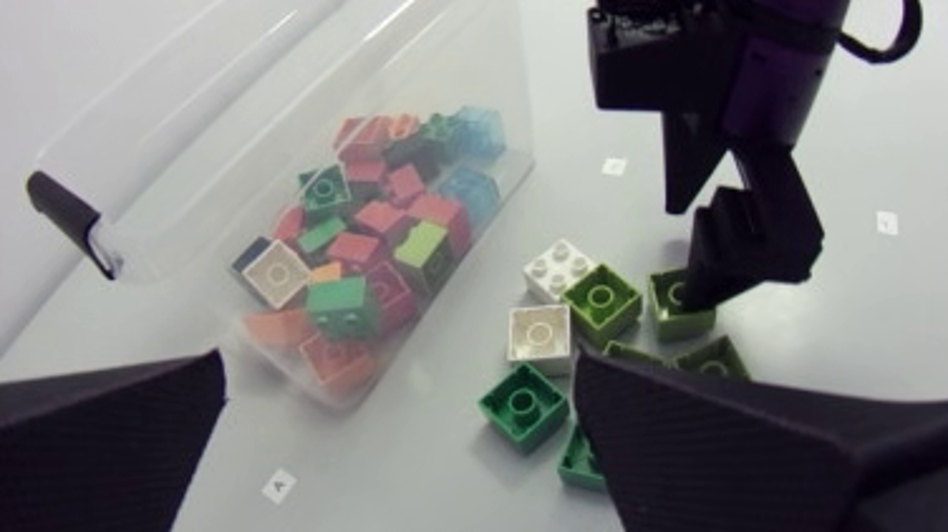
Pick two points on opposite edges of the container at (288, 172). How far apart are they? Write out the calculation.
Actual size ≈ 24.3 cm
Edges: (207, 10), (491, 237)
Apparent size = √((491 − 207)² + (237 − 10)²) = 364 px
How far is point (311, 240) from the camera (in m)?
0.243
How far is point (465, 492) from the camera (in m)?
0.256
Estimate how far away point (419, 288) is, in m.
0.328
